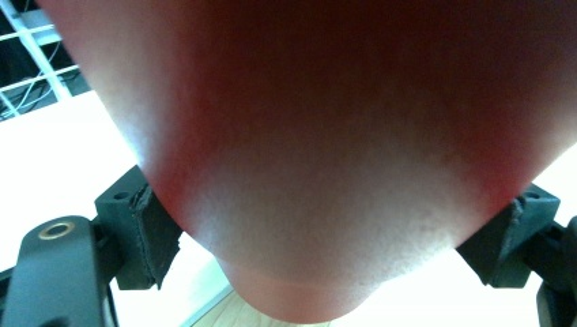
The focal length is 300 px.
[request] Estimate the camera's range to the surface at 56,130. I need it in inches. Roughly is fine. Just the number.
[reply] 12
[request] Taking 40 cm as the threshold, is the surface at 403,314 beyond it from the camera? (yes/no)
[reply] No.
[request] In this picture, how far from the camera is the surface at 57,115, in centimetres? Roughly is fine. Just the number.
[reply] 32
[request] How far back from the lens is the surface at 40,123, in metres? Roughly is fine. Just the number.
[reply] 0.31
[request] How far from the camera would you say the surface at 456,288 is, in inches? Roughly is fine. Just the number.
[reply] 7
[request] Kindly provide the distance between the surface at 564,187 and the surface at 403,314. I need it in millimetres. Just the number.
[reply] 199
